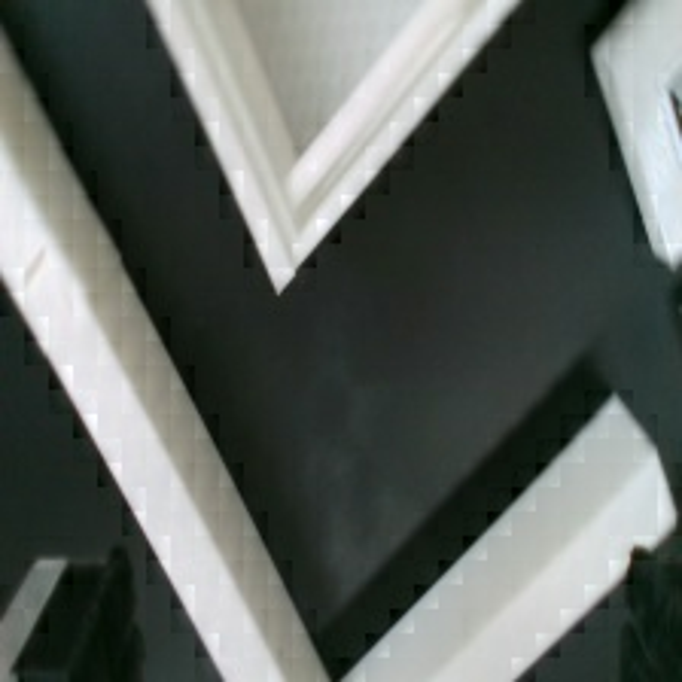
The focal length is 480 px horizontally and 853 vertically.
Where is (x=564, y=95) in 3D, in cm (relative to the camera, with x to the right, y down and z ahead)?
(8.6, -5.3, 18.9)

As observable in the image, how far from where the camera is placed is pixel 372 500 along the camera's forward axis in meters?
0.22

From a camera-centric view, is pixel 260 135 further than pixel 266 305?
No

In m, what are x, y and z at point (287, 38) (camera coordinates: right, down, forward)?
(-0.022, -0.063, 0.182)

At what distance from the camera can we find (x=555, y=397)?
0.21 meters

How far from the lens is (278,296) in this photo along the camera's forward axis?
20.1 centimetres

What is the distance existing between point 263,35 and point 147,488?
0.348ft

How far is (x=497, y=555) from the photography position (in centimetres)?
20.9

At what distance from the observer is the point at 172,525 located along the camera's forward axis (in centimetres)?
18.5

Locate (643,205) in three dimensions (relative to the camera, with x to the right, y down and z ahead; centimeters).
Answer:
(11.9, -2.9, 19.2)

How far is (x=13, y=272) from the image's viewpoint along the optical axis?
16.6 centimetres

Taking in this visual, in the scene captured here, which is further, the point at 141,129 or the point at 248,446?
the point at 248,446

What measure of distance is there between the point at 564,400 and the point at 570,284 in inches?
1.16

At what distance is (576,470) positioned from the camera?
0.20 m

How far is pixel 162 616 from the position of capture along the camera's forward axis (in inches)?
9.00

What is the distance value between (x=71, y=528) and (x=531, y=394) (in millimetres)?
209

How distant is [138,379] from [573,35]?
7.13 inches

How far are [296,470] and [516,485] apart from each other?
99mm

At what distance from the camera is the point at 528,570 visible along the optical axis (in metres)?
0.20

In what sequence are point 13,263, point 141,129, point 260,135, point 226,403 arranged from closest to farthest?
point 260,135 < point 13,263 < point 141,129 < point 226,403

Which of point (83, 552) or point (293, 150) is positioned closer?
point (293, 150)

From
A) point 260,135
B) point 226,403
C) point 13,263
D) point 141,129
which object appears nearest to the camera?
point 260,135

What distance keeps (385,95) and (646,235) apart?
5.13 inches
